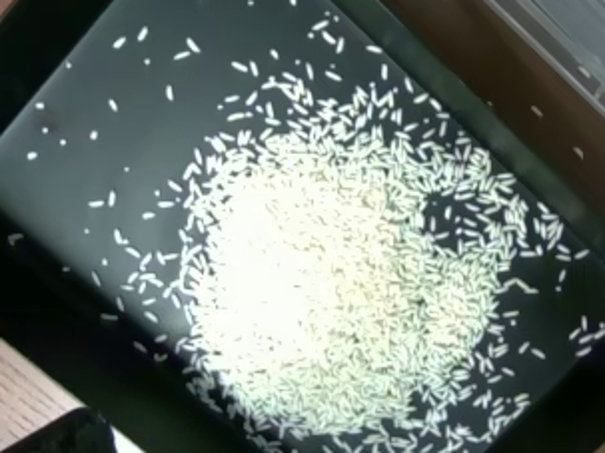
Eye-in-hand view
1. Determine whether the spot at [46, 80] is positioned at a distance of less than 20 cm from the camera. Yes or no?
no
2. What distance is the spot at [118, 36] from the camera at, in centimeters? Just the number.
26.9
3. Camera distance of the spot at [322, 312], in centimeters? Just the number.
28.4
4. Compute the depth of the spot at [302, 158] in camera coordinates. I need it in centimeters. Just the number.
27.1
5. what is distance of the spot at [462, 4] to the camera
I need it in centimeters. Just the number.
25.3
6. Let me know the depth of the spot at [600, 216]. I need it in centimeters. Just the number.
25.9
